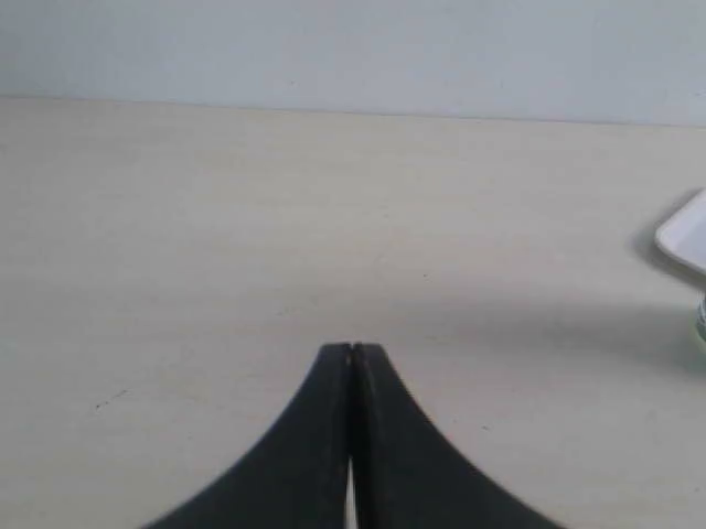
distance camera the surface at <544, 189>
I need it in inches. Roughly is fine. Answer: 20 inches.
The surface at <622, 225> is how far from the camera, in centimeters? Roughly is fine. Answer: 47 centimeters.
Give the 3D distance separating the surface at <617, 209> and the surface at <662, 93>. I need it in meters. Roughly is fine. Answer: 0.22 meters.
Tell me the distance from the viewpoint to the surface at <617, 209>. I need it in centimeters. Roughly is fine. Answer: 49 centimeters.
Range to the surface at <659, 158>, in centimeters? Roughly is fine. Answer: 58 centimeters.
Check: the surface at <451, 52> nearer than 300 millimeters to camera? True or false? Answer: False.
